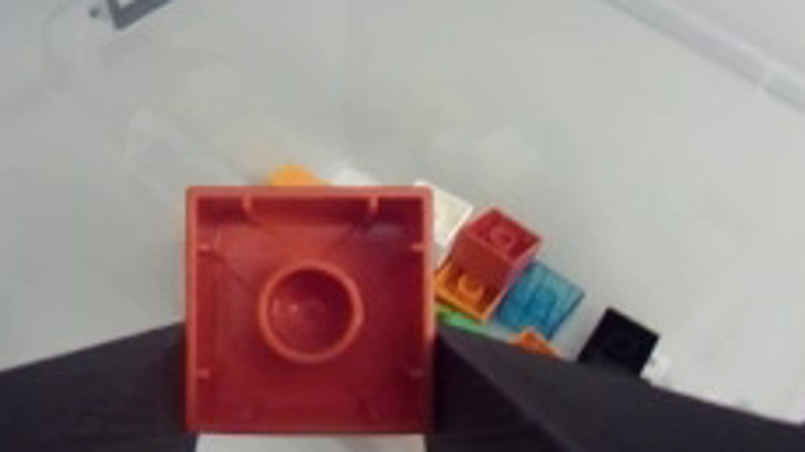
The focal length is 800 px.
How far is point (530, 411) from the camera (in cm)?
6.1
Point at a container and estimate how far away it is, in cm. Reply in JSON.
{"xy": [638, 15], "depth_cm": 29.7}
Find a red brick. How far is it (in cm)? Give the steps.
Pixel: (306, 313)
Opposite edges: (187, 308), (432, 308)
Span in pixels = 432 − 187 = 245 px
Actual span ≈ 3.1 cm
Distance = focal length × actual span / span in pixels = 800 × 3.1 / 245 = 10.1 cm
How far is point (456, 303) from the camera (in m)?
0.375
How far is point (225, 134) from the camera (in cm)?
37.4
